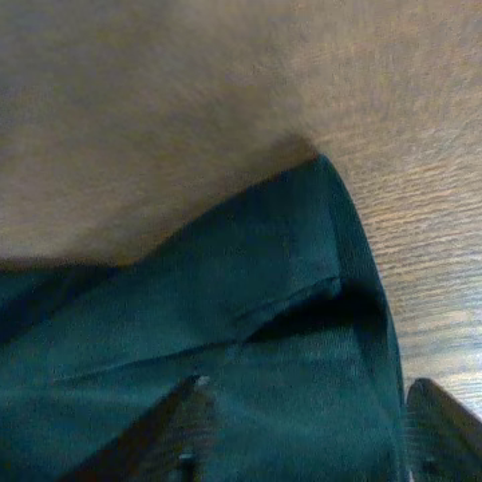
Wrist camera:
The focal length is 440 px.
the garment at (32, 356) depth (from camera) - 18.9 centimeters.
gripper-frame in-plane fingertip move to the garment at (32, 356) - Left: 12.1 centimeters, then down: 5.4 centimeters.
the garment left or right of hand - Left.
